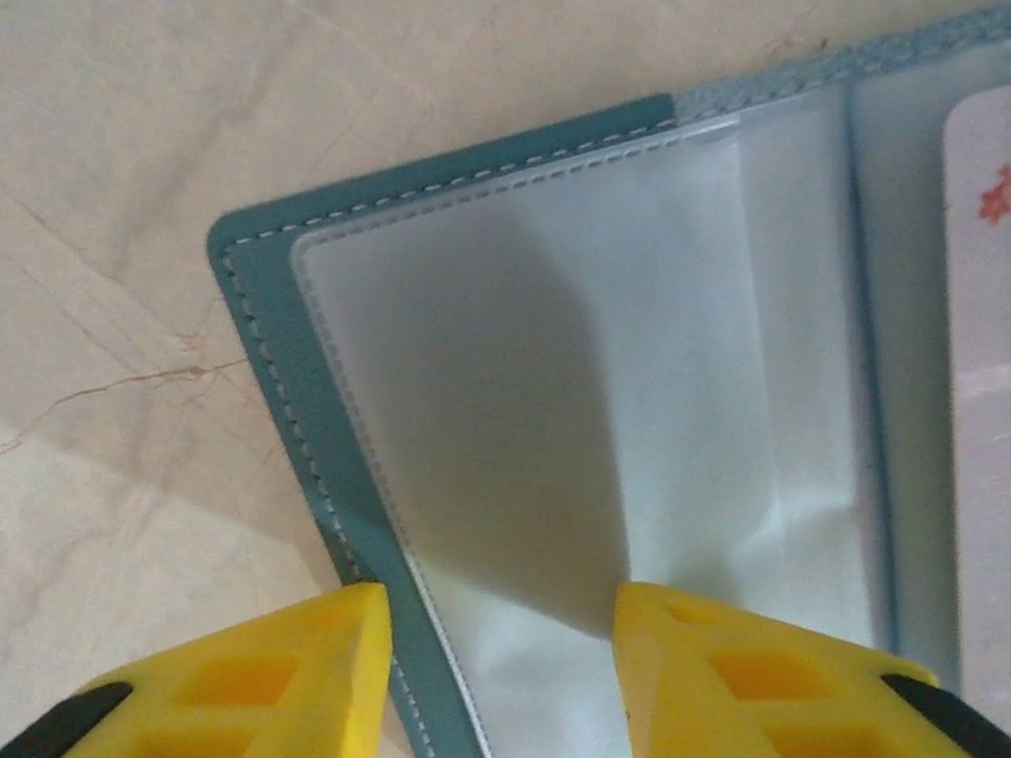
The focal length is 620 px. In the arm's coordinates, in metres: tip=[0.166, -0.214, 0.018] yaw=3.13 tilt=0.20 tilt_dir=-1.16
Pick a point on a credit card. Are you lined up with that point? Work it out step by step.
Credit card: pixel (983, 318)
Where the gripper would land: (503, 598)
Error right in the picture ≈ 0.061 m
Error up in the picture ≈ 0.045 m
Picture right, in the arm's axes = (cos(yaw), sin(yaw)) = (cos(3.13), sin(3.13)) = (-1.000, 0.012)
Picture up, in the arm's axes = (-sin(yaw), cos(yaw)) = (-0.012, -1.000)
Move = error right × picture right + error up × picture up = 0.061 × (-1.000, 0.012) + 0.045 × (-0.012, -1.000) = (-0.062, -0.044) m
Goal = tip + move = (0.166, -0.214) + (-0.062, -0.044) = (0.104, -0.258) m
Length of the move = √((-0.062)² + (-0.044)²) = 0.076 m
Lined up (within 0.02 m)? 0.076 ≥ 0.02, so no
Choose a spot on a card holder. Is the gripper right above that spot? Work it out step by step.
Card holder: pixel (269, 318)
Where the gripper would land: (503, 598)
Error right in the picture ≈ -0.032 m
Error up in the picture ≈ 0.045 m
Picture right, in the arm's axes = (cos(yaw), sin(yaw)) = (cos(3.13), sin(3.13)) = (-1.000, 0.012)
Picture up, in the arm's axes = (-sin(yaw), cos(yaw)) = (-0.012, -1.000)
Move = error right × picture right + error up × picture up = -0.032 × (-1.000, 0.012) + 0.045 × (-0.012, -1.000) = (0.031, -0.045) m
Goal = tip + move = (0.166, -0.214) + (0.031, -0.045) = (0.197, -0.259) m
Length of the move = √(0.031² + (-0.045)²) = 0.055 m
Lined up (within 0.02 m)? 0.055 ≥ 0.02, so no
